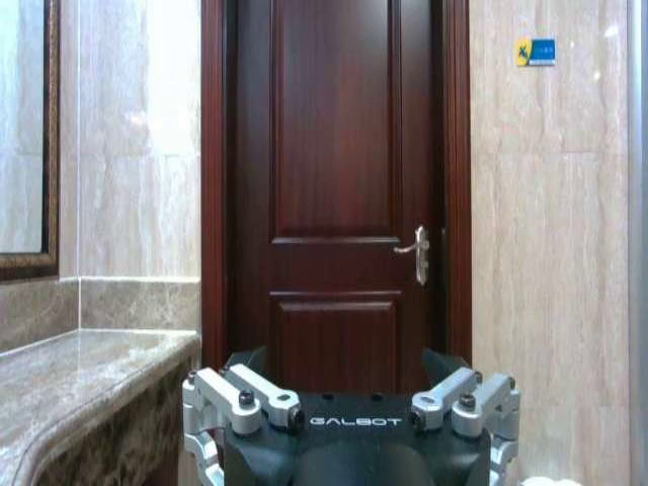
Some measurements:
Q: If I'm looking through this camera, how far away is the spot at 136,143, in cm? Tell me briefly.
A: About 103.1 centimetres from the camera.
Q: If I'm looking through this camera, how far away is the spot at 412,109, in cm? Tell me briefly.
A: About 111.0 centimetres from the camera.
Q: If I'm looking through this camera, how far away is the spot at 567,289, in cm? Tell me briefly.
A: About 102.0 centimetres from the camera.
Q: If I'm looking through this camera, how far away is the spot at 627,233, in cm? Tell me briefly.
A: About 102.7 centimetres from the camera.
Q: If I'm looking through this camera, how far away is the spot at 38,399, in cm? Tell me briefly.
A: About 54.7 centimetres from the camera.
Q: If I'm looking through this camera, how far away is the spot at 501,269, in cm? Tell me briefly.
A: About 101.6 centimetres from the camera.
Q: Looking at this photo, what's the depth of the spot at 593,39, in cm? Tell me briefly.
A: Roughly 102.8 centimetres.
